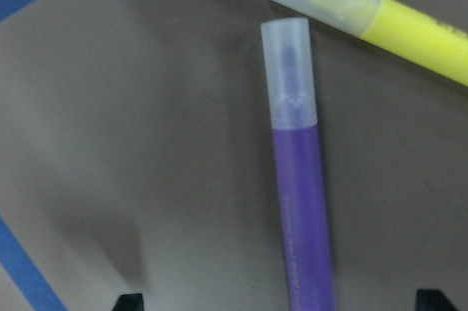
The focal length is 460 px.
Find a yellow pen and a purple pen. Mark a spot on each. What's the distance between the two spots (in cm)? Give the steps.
Yellow pen: pixel (440, 45), depth: about 15.0 cm
Purple pen: pixel (304, 226), depth: about 16.2 cm
Gap in the image plane: about 7.4 cm
Depth gap = 16.2 - 15.0 = 1.2 cm
Straight-line distance = sqrt(gap in the image plane^2 + depth gap^2) = sqrt(7.4^2 + 1.2^2) = 7.5 cm
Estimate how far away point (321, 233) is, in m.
0.16
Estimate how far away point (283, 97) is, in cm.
15.5
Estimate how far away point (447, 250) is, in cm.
17.3
